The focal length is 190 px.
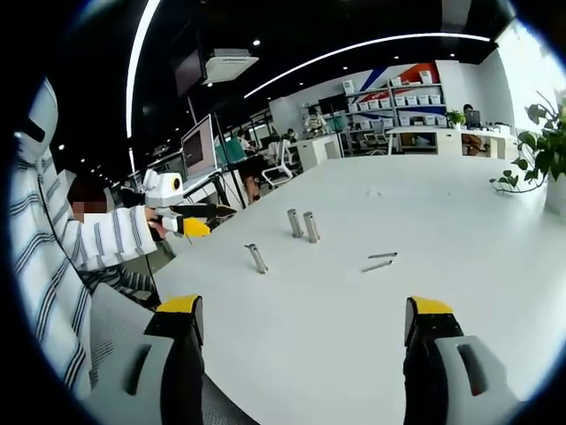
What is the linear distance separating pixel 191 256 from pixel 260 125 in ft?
20.341

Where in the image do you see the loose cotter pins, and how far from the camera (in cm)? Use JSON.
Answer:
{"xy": [380, 266], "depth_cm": 27.8}

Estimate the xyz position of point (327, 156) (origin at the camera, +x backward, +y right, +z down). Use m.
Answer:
(-3.748, 0.679, -1.267)

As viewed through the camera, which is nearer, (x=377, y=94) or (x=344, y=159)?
(x=344, y=159)

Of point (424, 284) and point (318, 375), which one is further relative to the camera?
point (424, 284)

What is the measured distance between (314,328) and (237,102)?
2182 mm

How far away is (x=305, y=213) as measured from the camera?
1.242ft

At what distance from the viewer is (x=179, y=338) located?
0.268ft

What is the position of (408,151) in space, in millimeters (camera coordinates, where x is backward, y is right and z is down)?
(-4031, 2930, -1687)

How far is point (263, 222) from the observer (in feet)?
1.830

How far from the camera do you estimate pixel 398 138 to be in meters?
4.062

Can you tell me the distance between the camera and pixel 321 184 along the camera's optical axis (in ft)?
2.450

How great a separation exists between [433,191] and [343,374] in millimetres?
520

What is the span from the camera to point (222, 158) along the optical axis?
1.919 m

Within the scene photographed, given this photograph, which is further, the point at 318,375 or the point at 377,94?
the point at 377,94

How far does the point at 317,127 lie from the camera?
4146 millimetres

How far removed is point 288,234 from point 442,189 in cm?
47.4

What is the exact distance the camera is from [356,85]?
4.124m
